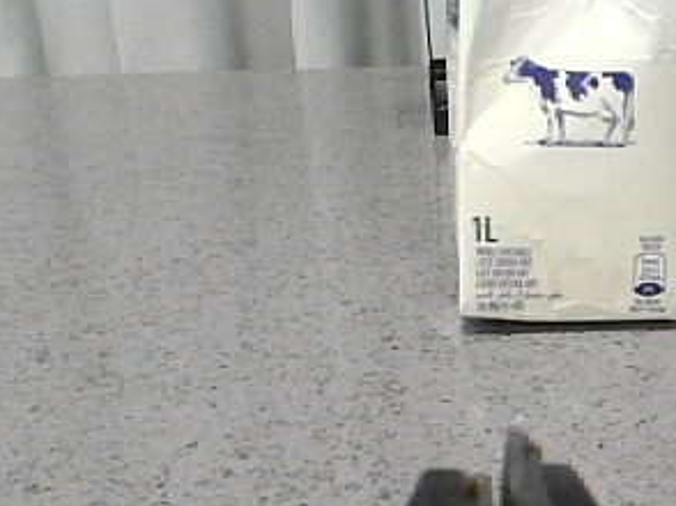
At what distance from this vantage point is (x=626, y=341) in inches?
13.58

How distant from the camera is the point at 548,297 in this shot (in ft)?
1.149

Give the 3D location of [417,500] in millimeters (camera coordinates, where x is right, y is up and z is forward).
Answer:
(8, -24, 110)

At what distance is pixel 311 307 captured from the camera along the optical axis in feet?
1.294

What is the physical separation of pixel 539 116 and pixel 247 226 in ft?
0.595

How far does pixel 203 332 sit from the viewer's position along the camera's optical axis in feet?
1.261

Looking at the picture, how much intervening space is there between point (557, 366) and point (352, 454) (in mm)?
73

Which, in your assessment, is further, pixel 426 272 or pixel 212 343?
pixel 426 272

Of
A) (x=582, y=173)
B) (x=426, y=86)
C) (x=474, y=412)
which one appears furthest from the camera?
(x=426, y=86)

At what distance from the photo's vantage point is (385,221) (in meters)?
0.472

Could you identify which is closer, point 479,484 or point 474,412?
point 479,484

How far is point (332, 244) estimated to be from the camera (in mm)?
451

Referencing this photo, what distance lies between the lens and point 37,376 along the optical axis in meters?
0.364

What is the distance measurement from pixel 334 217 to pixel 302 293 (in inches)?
3.22

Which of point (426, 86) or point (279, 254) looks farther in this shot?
point (426, 86)

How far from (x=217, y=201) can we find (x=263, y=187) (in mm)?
24

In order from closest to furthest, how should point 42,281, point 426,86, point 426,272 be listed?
1. point 426,272
2. point 42,281
3. point 426,86

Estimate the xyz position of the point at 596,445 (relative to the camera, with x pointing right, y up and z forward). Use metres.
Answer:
(0.068, -0.051, 0.290)

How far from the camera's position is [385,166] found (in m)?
0.547

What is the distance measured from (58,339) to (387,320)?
10.8 cm

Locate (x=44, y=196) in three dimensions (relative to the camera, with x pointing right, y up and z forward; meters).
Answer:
(-0.132, 0.025, 0.543)

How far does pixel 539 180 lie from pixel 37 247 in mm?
230

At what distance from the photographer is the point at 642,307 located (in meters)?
0.348
